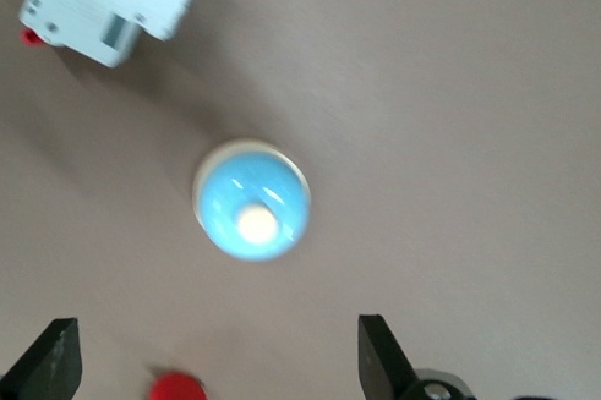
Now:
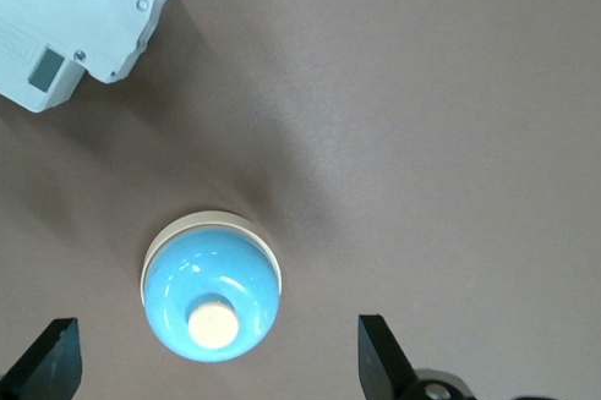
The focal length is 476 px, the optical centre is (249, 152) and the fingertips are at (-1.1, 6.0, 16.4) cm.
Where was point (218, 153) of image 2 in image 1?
[250, 92]
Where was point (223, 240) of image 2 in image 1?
[260, 161]
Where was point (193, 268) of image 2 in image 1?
[238, 183]
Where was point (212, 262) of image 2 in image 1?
[253, 177]
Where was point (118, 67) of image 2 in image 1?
[169, 25]
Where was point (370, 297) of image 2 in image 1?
[384, 207]
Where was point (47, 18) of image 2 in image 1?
out of view
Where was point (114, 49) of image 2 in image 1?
[165, 11]
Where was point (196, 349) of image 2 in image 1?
[244, 245]
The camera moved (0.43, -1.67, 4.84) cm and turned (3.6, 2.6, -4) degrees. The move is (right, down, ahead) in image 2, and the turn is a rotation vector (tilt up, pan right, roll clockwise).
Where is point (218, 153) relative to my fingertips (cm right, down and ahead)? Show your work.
In image 1: (250, 92)
Lens distortion: small
Corrected for the turn = (250, 92) rotated by (-3.6, -2.6, 4) degrees = (232, 122)
Shift in y = 122 - 153 = -31 px
Pixels from centre = 122 - 152 = -30 px
Depth = (focal length × move down - pixels from centre × move ahead) / shift = (476 × (-1.67) - (-30) × 4.84) / (-31) = (-794.92 - (-145.2)) / (-31) = -649.72 / (-31) = 21.0 cm
Right of the camera = (x - centre x) × depth / focal length = (218 - 249) × 21.0 / 476 = -1.4 cm
Down from the camera = (y - centre y) × depth / focal length = (153 - 152) × 21.0 / 476 = 0.0 cm
Offset = (right, down, depth) - fingertips = (-1.4, 0.0, 21.0) - (-1.1, 6.0, 16.4) = (-0.3, -6.0, 4.6) cm
Between the fingers? no
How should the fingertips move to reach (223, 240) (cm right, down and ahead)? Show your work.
In image 1: (260, 161)
Lens distortion: small
Corrected for the turn = (260, 161) rotated by (-3.6, -2.6, 4) degrees = (237, 191)
Shift in y = 191 - 240 = -49 px
Pixels from centre = 191 - 152 = 39 px
Depth = (focal length × move down - pixels from centre × move ahead) / shift = (476 × (-1.67) - 39 × 4.84) / (-49) = (-794.92 - 188.76) / (-49) = -983.68 / (-49) = 20.1 cm
Right of the camera = (x - centre x) × depth / focal length = (223 - 249) × 20.1 / 476 = -1.1 cm
Down from the camera = (y - centre y) × depth / focal length = (240 - 152) × 20.1 / 476 = 3.7 cm
Offset = (right, down, depth) - fingertips = (-1.1, 3.7, 20.1) - (-1.1, 6.0, 16.4) = (0.0, -2.3, 3.7) cm
Between the fingers? no
